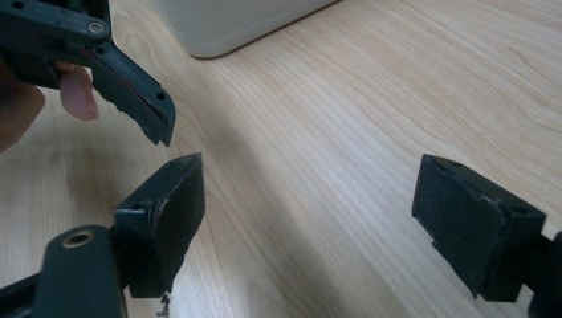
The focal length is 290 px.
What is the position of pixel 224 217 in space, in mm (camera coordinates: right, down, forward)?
(-29, 31, 154)

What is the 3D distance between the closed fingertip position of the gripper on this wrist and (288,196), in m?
0.045

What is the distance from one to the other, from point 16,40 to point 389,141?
174 mm

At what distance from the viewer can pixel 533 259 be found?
0.064m

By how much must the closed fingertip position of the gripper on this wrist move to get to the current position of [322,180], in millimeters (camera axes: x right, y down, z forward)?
(15, 3, 46)

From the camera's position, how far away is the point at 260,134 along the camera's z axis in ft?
0.603

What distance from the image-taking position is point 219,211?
0.156 m

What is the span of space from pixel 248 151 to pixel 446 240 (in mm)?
119

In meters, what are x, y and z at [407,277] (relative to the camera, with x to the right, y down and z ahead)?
(0.056, 0.052, 0.125)

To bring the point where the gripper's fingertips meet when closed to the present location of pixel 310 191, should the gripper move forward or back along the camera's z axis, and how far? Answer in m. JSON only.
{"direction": "forward", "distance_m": 0.043}

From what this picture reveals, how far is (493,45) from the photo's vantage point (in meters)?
0.200

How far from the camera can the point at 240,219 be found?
0.499 feet

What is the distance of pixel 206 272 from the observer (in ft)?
0.455

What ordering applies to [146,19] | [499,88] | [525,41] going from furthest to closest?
[146,19]
[525,41]
[499,88]

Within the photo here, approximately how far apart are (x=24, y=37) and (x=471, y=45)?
252 mm

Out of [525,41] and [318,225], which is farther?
[525,41]

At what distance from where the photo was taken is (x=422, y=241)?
0.133 meters

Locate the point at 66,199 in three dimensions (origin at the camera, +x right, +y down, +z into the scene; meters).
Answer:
(-0.130, 0.024, 0.174)

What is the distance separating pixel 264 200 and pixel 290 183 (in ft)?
0.058

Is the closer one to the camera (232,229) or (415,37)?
(232,229)

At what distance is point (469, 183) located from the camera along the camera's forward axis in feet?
0.248

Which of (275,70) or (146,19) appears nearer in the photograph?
(275,70)

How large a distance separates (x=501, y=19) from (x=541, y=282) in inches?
9.12

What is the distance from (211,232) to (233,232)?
0.012 metres

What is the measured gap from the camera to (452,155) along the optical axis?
156 millimetres

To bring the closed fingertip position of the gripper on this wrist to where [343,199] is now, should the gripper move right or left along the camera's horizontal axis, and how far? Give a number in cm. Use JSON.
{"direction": "right", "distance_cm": 2.4}

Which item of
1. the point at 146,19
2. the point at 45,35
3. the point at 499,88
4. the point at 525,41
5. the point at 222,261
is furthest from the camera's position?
the point at 146,19
